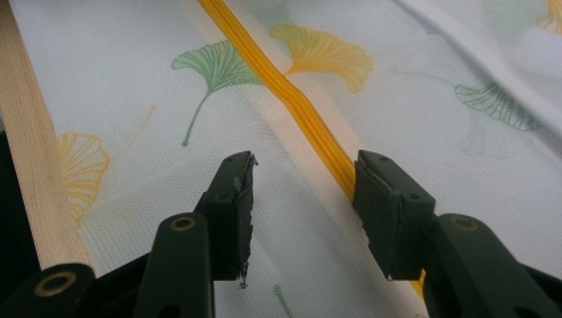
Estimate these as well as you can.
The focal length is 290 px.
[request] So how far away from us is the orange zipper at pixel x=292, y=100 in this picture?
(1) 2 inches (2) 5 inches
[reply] 2
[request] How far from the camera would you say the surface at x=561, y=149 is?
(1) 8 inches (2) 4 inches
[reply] 2
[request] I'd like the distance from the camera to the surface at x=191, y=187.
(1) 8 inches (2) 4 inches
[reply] 2
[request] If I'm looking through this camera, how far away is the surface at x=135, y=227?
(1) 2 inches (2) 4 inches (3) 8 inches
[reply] 2
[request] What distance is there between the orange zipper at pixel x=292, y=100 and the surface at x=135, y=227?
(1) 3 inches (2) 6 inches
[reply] 1
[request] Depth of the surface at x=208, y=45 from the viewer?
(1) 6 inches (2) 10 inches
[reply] 1
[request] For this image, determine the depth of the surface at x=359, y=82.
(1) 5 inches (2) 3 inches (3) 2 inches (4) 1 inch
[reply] 1
